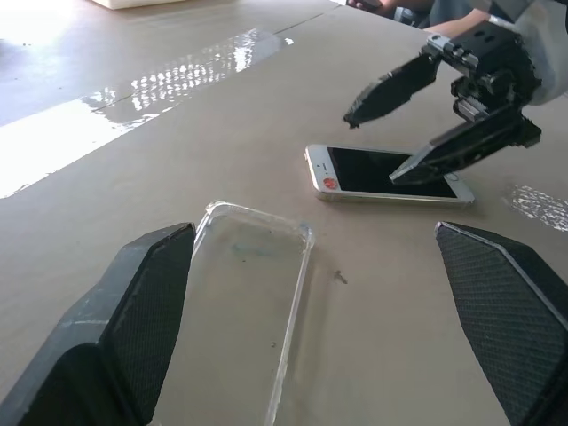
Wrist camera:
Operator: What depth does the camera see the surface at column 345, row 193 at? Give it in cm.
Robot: Approximately 23.1 cm.
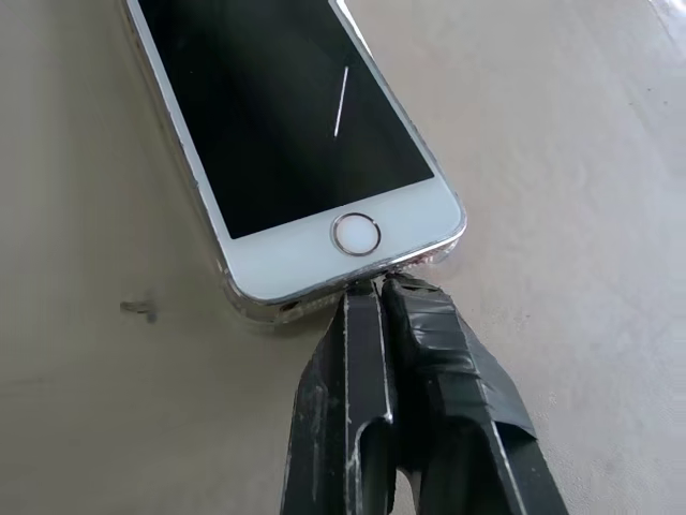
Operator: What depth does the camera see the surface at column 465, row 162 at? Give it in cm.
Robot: Approximately 13.5 cm.
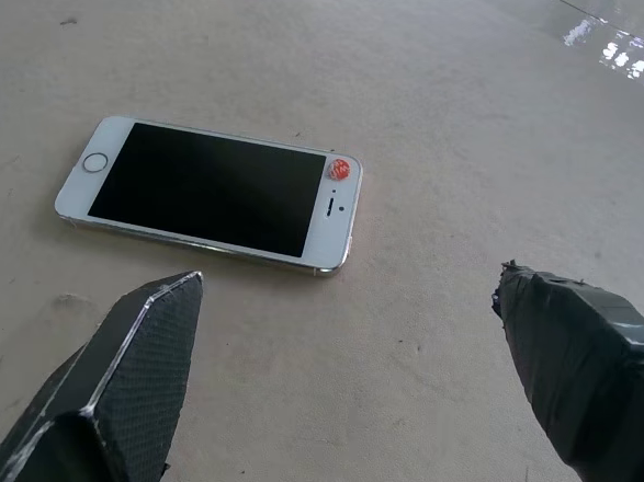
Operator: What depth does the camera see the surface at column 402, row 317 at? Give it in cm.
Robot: Approximately 15.8 cm.
